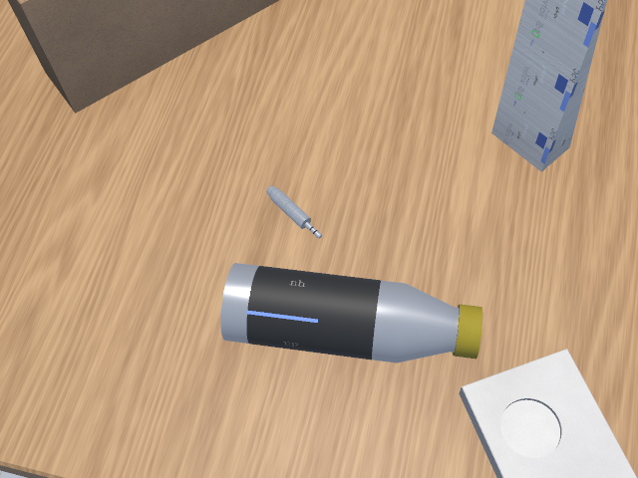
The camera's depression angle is 61 degrees.
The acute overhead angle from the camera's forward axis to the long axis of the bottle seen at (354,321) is 77 degrees.
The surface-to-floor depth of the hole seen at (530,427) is 0.3 centimeters.
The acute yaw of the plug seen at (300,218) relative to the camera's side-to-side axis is 48 degrees.
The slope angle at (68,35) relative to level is 90 degrees.
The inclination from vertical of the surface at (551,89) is 0 degrees.
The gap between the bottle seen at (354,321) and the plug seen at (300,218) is 3.9 centimeters.
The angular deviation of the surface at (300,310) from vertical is 67 degrees.
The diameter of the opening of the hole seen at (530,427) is 3.3 centimeters.
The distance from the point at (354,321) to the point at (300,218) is 10.0 centimeters.
